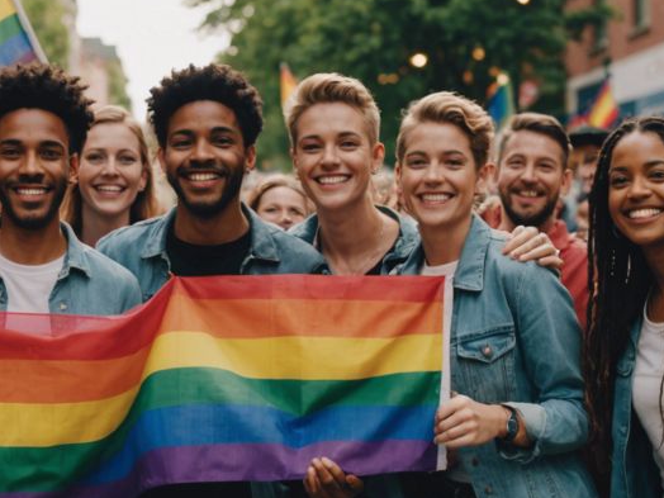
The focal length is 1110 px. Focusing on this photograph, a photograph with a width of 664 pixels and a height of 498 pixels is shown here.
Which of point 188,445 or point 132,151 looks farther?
point 132,151

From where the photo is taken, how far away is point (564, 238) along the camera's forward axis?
5.32 metres

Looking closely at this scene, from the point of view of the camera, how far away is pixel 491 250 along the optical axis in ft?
12.5

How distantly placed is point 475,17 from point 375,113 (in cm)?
2020

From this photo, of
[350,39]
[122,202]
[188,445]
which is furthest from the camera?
[350,39]

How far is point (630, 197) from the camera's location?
362 centimetres

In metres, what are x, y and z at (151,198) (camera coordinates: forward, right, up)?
(6.09, -1.00, 0.28)

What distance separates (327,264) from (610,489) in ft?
4.18

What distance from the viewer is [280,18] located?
29053 millimetres

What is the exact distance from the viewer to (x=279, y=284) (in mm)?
3733

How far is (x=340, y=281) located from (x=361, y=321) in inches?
5.9

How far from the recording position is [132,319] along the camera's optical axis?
141 inches

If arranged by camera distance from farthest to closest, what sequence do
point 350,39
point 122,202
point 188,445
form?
point 350,39 > point 122,202 > point 188,445

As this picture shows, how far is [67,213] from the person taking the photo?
5.77 m

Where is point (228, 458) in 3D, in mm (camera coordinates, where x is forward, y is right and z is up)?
(3540, -330, -668)

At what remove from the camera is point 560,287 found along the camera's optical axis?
375cm

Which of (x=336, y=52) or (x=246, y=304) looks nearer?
(x=246, y=304)

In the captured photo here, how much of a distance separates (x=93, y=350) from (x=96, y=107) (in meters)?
2.28

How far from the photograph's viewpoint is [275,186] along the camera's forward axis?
21.9 feet

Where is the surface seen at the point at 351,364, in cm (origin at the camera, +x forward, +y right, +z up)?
(370, 6, -38)

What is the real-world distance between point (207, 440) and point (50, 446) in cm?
50

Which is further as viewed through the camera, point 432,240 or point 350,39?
point 350,39

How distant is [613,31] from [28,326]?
25278mm
